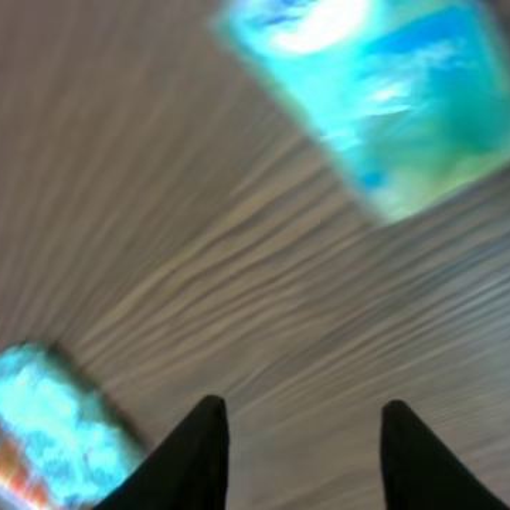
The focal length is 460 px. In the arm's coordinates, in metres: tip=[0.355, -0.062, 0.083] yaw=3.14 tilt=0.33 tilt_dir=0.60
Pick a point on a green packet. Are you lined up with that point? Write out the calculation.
Green packet: pixel (391, 72)
Spot straight below the gripper: (387, 210)
Offset right in the picture ~ 0.001 m
Offset up in the picture ~ 0.053 m
Picture right, in the arm's axes = (cos(yaw), sin(yaw)) = (cos(3.14), sin(3.14)) = (-1.000, 0.002)
Picture up, in the arm's axes = (-sin(yaw), cos(yaw)) = (-0.002, -1.000)
Move = offset right * picture right + offset up * picture up = 0.001 * (-1.000, 0.002) + 0.053 * (-0.002, -1.000) = (-0.001, -0.053) m
New position = tip + move = (0.355, -0.062) + (-0.001, -0.053) = (0.354, -0.115) m
Length of the move = sqrt((-0.001)**2 + (-0.053)**2) = 0.053 m
Lined up (within 0.02 m)? 0.053 >= 0.02, so no
